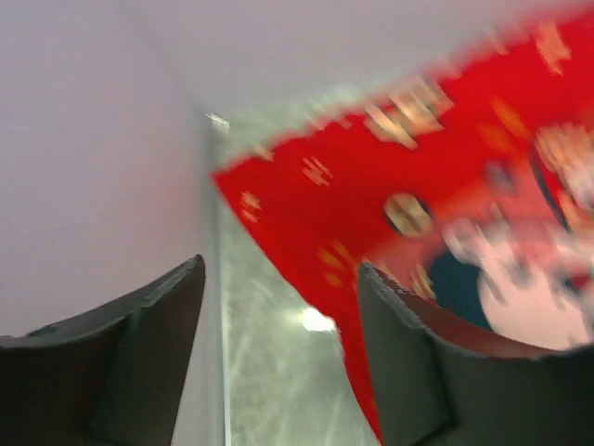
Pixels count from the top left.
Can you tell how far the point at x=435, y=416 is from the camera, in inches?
About 2.7 inches
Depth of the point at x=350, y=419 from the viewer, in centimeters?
About 39.4 centimeters
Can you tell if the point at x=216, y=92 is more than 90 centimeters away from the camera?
No
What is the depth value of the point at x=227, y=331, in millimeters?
About 451 millimeters
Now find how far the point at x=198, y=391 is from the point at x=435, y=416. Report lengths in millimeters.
About 365 millimeters
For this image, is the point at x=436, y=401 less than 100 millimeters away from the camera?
Yes
